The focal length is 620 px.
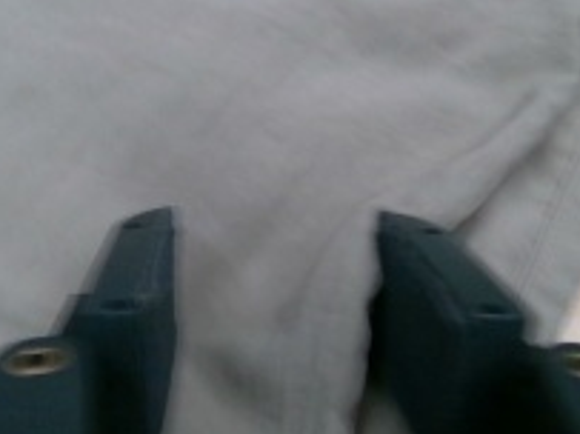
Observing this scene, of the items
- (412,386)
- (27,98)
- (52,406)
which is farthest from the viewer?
(27,98)

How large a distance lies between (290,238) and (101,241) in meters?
0.031

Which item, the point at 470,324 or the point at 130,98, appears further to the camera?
the point at 130,98

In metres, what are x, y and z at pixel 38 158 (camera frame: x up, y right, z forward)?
(0.011, -0.046, 0.109)

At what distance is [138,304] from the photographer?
0.072 meters

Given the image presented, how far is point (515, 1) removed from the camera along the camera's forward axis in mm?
154

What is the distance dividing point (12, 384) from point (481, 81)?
0.362 feet

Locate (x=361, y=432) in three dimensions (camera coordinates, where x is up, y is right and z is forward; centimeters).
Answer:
(-3.0, 1.0, 8.7)

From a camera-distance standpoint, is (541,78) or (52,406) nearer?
(52,406)

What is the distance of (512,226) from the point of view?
0.108 meters

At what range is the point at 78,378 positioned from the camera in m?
0.062

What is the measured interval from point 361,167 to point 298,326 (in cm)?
3.5

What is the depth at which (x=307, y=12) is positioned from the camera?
14.1cm

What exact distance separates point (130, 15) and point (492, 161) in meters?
0.083

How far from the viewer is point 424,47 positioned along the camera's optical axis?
0.461 ft

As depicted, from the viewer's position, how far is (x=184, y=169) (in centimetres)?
11.0

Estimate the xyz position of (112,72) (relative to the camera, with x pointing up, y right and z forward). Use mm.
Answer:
(30, -37, 126)

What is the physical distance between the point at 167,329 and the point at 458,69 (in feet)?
0.288

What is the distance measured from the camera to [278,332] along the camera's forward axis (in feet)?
0.305

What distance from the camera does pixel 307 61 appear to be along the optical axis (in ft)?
0.435

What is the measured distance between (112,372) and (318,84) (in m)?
0.078

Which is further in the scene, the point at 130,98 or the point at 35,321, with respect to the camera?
the point at 130,98

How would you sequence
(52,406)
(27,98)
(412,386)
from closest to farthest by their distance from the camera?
(52,406), (412,386), (27,98)
